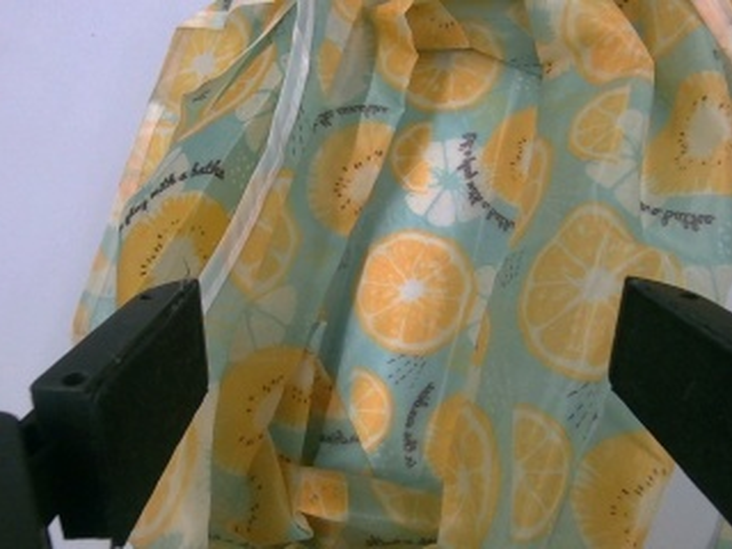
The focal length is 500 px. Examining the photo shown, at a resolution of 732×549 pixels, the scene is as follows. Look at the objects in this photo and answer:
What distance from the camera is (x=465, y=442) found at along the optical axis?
0.160m

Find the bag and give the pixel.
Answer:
(419, 284)

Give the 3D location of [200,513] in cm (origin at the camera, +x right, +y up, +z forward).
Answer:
(-4.5, -6.5, 13.2)

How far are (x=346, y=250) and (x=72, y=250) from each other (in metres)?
0.149

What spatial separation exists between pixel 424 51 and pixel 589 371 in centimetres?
16.2

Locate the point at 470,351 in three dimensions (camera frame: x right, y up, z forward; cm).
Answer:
(4.3, -3.2, 20.5)

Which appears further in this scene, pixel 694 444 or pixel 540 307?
pixel 540 307

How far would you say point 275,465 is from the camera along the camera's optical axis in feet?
0.590

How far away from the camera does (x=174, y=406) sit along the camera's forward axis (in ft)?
0.278

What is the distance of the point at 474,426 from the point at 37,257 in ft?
0.769

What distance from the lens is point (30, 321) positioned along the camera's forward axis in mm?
247

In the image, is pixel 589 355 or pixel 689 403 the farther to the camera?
pixel 589 355

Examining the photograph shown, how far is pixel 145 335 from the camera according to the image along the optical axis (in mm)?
76

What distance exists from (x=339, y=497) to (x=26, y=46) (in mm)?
303

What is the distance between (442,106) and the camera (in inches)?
8.95

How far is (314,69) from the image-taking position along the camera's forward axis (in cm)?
17.3

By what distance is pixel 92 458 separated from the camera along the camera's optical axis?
2.49 inches

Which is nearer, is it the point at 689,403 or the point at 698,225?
the point at 689,403
